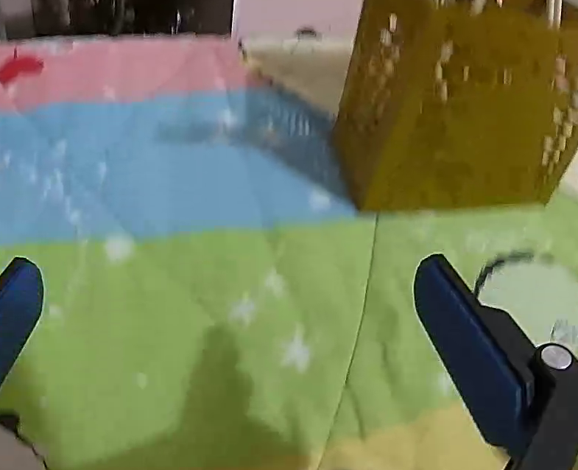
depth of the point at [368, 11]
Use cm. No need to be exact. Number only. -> 23
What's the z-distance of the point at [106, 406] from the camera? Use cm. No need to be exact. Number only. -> 16
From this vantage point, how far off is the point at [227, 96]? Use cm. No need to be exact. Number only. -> 30
